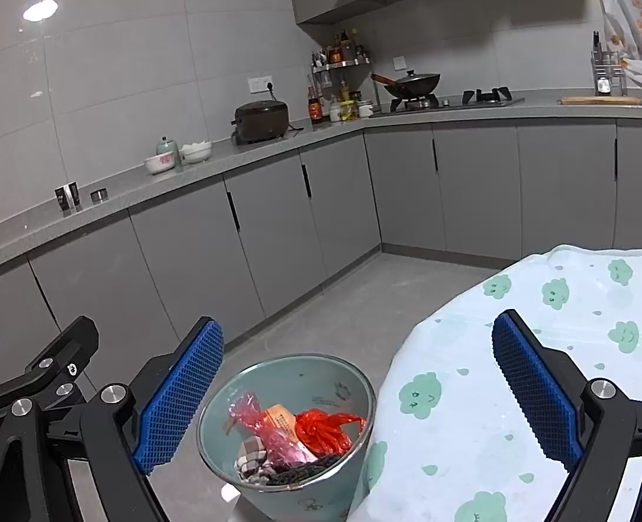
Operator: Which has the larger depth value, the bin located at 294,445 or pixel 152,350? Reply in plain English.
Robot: Out of the bin located at 294,445 and pixel 152,350, the one further from the camera is pixel 152,350.
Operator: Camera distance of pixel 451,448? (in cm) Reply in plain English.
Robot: From where the picture was taken, pixel 451,448 is about 29 cm away.
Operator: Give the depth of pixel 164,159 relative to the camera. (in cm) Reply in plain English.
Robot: In camera coordinates, pixel 164,159 has a depth of 143 cm.
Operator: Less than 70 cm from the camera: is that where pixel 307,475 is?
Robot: Yes
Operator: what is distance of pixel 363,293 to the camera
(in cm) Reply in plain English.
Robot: The distance between the lens and pixel 363,293 is 177 cm.
